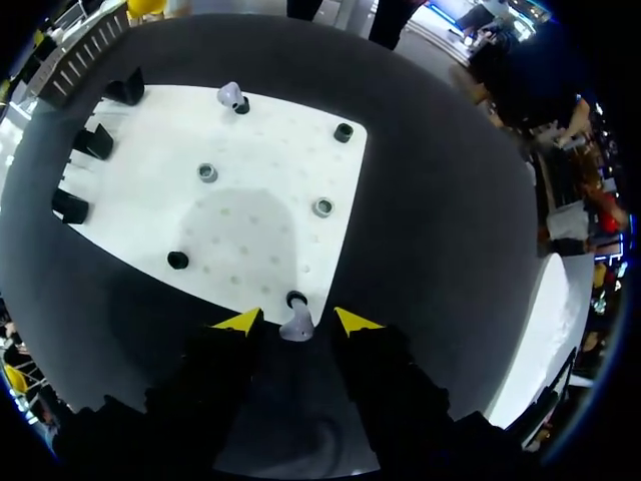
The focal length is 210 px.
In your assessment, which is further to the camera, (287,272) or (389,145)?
(389,145)

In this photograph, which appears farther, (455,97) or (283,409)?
(455,97)

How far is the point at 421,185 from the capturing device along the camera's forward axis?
155mm

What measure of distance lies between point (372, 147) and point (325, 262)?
9.7cm

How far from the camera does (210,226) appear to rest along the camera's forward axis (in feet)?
0.41

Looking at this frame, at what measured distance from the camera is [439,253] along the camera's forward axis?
15.1cm

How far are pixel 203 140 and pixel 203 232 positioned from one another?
0.223ft

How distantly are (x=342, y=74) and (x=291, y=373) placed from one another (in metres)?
0.26

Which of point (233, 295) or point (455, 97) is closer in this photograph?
point (233, 295)

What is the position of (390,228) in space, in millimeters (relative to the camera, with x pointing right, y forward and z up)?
(60, 147, 4)

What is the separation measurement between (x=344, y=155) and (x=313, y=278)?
0.286 ft

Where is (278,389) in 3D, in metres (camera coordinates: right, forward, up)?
(-0.021, 0.125, -0.114)

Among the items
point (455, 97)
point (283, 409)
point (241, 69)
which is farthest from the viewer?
point (455, 97)

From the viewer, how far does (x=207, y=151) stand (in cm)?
13.0

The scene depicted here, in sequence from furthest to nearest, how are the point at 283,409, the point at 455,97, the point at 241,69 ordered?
1. the point at 455,97
2. the point at 241,69
3. the point at 283,409

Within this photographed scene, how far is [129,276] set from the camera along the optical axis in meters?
0.12

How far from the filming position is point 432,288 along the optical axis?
14.7 cm

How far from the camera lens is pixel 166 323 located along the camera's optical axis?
118 millimetres

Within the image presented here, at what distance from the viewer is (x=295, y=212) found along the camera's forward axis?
0.436 feet

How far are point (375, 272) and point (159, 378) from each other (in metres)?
0.19

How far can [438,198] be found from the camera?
156 millimetres

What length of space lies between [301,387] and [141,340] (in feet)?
0.43

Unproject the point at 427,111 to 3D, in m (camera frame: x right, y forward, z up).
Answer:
(0.124, 0.168, 0.128)
